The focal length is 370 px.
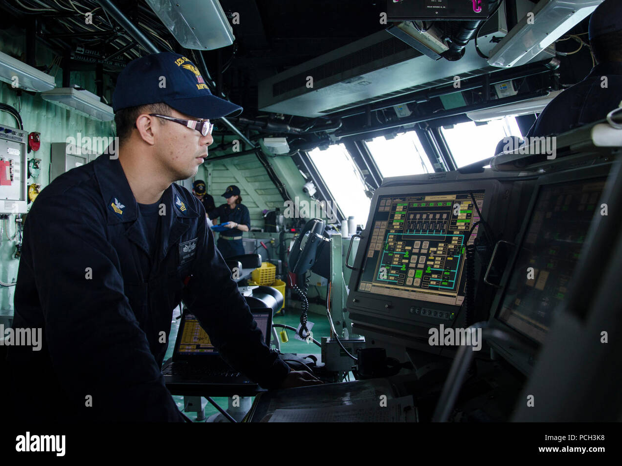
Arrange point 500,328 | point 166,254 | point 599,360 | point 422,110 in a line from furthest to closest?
1. point 422,110
2. point 166,254
3. point 500,328
4. point 599,360

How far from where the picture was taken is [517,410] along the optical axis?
0.49 m

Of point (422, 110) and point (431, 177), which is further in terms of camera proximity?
point (422, 110)

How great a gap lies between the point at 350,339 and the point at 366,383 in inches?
24.8

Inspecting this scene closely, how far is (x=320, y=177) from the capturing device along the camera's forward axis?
756 centimetres

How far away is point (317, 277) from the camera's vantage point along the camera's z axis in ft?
21.3

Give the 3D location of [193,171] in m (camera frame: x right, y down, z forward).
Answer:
(-0.44, -0.23, 1.39)

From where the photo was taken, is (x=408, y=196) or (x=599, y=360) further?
(x=408, y=196)

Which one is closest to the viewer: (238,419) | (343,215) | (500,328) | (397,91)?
(500,328)

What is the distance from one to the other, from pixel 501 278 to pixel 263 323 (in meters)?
1.07

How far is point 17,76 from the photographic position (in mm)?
3108

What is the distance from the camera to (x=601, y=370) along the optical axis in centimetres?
37

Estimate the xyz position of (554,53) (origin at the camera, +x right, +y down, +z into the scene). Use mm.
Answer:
(2096, -1552, 3213)

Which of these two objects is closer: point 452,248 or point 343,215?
point 452,248

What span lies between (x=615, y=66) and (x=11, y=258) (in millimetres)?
5351

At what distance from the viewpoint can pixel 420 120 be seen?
189 inches

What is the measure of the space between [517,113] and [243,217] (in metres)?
4.41

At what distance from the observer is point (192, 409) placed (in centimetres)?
260

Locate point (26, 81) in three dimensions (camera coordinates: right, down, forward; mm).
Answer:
(-2508, -1334, 3272)

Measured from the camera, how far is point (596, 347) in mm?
367

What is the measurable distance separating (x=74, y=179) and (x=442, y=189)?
1362 millimetres

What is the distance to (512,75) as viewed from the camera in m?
3.66

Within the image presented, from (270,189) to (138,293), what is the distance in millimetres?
6905
